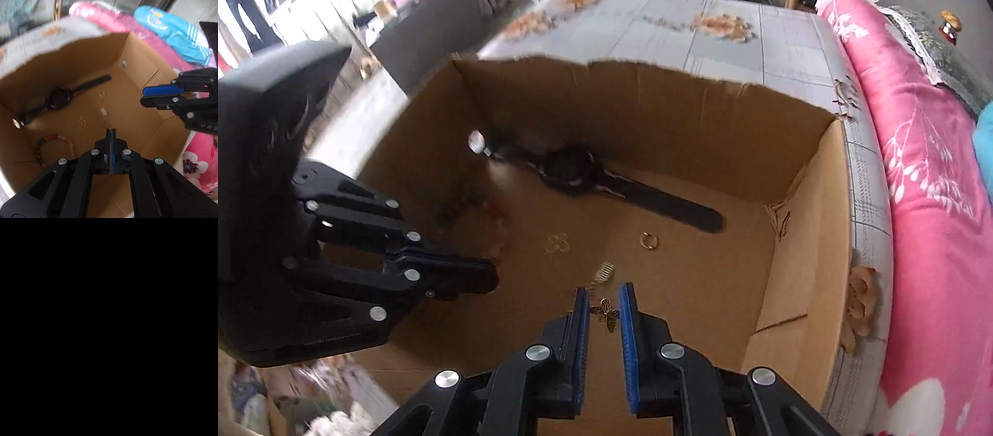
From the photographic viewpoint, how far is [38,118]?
173 mm

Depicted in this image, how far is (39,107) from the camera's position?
7.00 inches

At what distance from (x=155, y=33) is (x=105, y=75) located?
49.7 centimetres

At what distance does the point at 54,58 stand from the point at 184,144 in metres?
0.23

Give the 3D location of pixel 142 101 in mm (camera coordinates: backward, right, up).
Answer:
(-126, 43, 10)

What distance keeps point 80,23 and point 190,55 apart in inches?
25.23

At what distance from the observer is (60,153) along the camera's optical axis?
0.16 m

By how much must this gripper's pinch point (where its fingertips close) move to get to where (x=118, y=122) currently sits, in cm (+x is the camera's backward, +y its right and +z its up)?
(-8.6, 1.7, 0.4)

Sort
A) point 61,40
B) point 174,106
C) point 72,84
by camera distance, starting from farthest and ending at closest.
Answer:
point 61,40
point 72,84
point 174,106

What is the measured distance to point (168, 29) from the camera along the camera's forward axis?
1.243ft

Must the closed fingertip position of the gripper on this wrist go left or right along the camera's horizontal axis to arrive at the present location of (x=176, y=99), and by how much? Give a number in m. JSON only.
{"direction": "right", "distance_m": 0.074}

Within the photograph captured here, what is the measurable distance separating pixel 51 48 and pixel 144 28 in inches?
20.98

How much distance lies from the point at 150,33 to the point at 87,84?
1.709ft

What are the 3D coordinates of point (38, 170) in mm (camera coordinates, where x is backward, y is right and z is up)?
(-122, -122, -106)

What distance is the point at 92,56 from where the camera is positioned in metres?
0.19

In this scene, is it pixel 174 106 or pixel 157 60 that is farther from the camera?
pixel 157 60

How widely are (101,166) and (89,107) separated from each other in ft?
0.51

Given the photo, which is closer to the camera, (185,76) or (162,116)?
(185,76)

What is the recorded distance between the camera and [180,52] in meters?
0.44

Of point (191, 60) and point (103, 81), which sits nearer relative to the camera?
point (103, 81)

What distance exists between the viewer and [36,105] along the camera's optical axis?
17.7 cm

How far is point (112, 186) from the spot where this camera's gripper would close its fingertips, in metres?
0.10

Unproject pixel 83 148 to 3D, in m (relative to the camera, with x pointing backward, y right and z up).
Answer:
(-0.180, -0.048, -0.074)

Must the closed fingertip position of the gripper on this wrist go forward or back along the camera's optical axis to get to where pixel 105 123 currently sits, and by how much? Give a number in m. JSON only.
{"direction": "forward", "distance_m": 0.078}

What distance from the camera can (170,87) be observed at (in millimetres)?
115

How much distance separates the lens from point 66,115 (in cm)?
19.4

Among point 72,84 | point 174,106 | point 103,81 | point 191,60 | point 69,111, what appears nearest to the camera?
point 174,106
